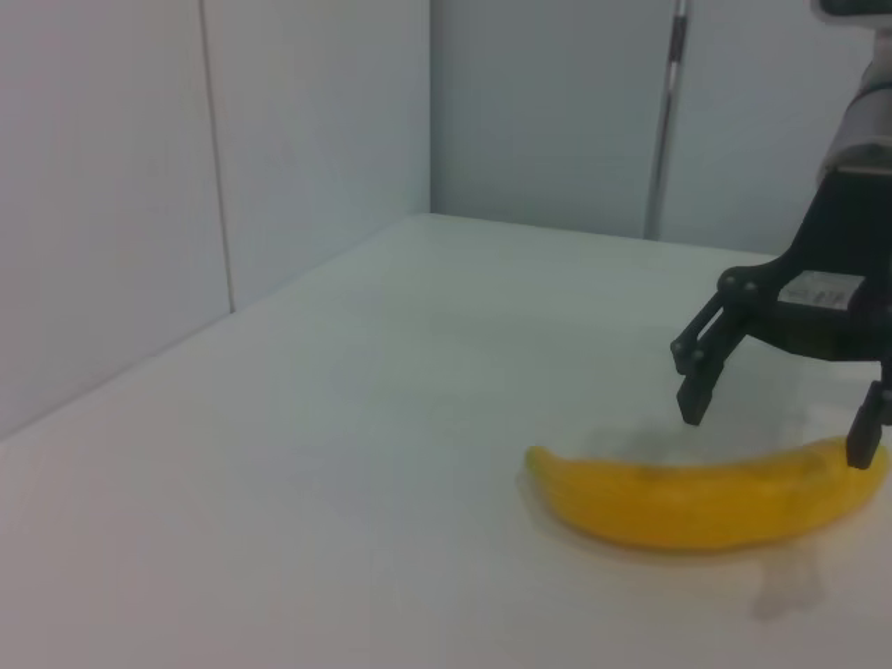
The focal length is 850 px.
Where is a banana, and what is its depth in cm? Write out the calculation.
Pixel: (671, 505)
Endpoints: (543, 501), (875, 491)
Size in pixels = sqrt((875 - 543)**2 + (501 - 491)**2) = 332 px
Real size ~ 16.5 cm
Distance from the camera = focal length * real size / size in pixels = 850 * 16.5 / 332 = 42.2 cm
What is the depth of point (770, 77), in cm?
81.3
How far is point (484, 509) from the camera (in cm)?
41.6
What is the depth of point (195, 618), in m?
0.35
